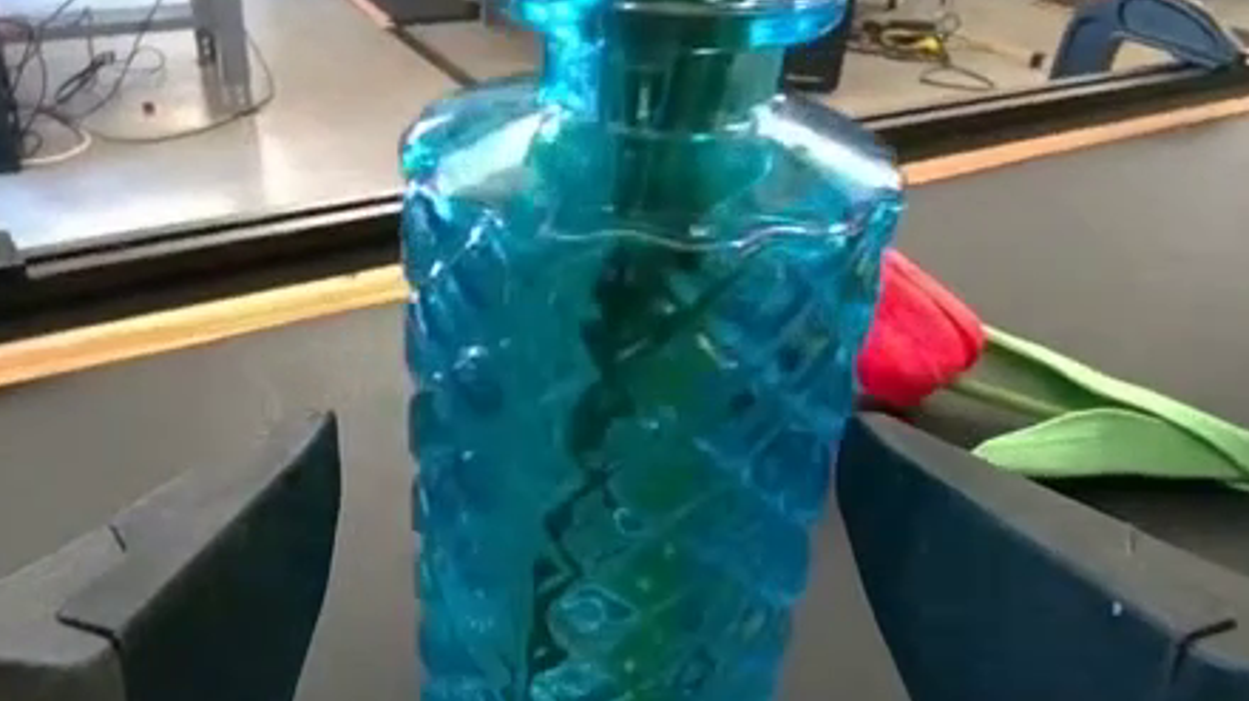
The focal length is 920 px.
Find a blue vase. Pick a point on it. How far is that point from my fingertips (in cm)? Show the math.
Where the fingertips would meet: pixel (602, 460), depth ≈ 11.0 cm
Blue vase: pixel (631, 361), depth ≈ 9.3 cm
Ahead = object depth - fingertip depth = 9.3 - 11.0 = -1.7 cm
Right of the fingertips ≈ 0.1 cm
Down from the fingertips ≈ -1.3 cm
Distance = √(ahead² + right² + down²) = √((-1.7)² + 0.1² + (-1.3)²) = 2.1 cm
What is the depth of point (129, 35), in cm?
292.5
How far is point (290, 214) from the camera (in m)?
0.313
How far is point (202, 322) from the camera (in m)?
0.282
